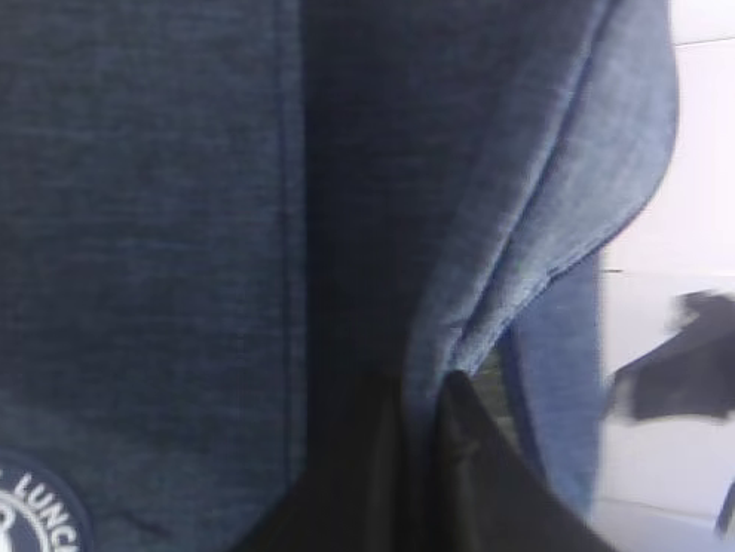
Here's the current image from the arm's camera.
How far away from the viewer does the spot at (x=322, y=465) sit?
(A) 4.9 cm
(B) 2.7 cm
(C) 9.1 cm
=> (C) 9.1 cm
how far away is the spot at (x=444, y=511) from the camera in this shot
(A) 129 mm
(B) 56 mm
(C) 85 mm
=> (C) 85 mm
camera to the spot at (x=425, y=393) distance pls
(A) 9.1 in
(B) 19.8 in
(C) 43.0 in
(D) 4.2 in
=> (D) 4.2 in
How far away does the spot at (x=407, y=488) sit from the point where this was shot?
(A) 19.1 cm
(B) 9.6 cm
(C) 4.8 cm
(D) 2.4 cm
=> (B) 9.6 cm
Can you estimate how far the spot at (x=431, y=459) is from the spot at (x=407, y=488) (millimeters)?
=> 5 mm
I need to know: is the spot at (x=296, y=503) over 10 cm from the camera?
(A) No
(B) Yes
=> (A) No
